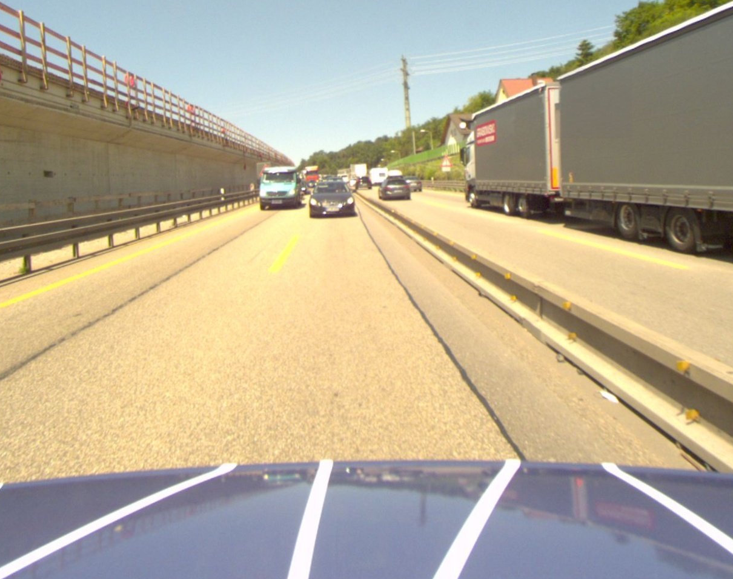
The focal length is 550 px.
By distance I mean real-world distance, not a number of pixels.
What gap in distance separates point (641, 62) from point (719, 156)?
2.83m

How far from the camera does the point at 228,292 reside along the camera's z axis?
842 centimetres

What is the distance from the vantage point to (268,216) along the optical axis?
2429 cm

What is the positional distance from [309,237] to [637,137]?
859 cm

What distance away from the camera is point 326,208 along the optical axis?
831 inches

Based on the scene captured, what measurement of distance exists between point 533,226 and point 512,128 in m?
3.78

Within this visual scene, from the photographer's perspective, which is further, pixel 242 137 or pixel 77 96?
pixel 242 137

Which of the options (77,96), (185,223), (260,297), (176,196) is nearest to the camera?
(260,297)

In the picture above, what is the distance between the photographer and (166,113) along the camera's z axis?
2574cm

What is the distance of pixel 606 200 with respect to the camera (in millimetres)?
12579

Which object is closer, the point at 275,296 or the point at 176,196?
the point at 275,296

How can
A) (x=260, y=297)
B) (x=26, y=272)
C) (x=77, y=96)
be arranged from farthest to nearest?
(x=77, y=96), (x=26, y=272), (x=260, y=297)

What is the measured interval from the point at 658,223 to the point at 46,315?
1063cm

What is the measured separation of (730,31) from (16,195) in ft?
57.2

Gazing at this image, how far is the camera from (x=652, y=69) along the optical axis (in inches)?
401

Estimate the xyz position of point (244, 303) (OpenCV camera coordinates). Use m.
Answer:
(-1.71, 0.17, 7.63)

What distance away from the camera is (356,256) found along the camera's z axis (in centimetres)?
1177

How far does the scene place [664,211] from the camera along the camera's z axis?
10.4 m

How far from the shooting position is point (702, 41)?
8.75m

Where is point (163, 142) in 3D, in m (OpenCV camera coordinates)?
(-10.52, -7.49, 26.82)

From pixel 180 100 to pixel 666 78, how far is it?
81.9ft

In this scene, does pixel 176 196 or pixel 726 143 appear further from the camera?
pixel 176 196

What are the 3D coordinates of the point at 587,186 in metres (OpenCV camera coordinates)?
(5.17, -2.48, 13.27)
